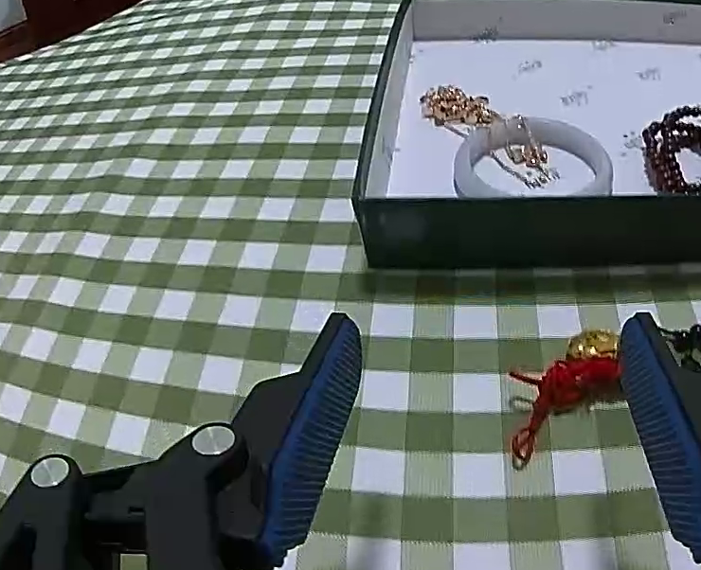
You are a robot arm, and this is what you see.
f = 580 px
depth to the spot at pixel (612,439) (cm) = 16.0
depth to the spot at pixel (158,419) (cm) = 19.0
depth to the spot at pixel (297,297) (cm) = 22.0
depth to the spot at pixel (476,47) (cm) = 33.7
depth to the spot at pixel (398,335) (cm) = 20.1
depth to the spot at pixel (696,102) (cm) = 26.8
